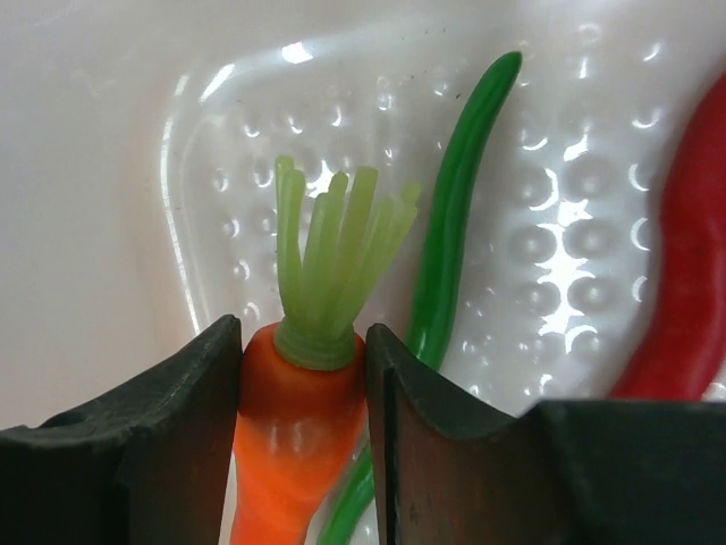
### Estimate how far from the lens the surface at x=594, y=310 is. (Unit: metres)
approx. 0.159 m

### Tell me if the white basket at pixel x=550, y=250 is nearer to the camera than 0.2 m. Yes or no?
yes

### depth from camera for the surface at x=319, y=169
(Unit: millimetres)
approx. 169 mm

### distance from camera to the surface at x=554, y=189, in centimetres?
approx. 15.1 cm

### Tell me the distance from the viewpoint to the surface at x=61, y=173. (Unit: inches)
approx. 7.8 in

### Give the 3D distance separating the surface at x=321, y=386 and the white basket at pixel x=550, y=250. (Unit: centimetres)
approx. 8.4 cm

